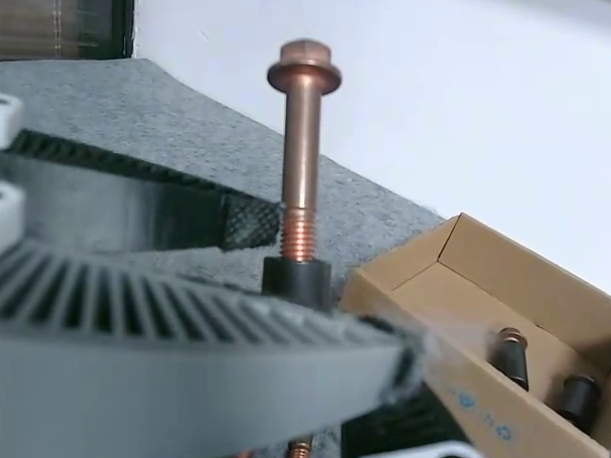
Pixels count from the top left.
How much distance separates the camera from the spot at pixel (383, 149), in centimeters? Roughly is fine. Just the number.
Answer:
49
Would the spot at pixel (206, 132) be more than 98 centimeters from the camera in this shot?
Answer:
No.
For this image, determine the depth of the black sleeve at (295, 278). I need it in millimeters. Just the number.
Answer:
106
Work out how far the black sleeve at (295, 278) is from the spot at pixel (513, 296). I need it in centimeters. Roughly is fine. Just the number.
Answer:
30
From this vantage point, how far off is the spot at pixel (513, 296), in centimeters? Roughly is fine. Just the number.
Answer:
35
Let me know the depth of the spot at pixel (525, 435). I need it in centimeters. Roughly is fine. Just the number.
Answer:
21
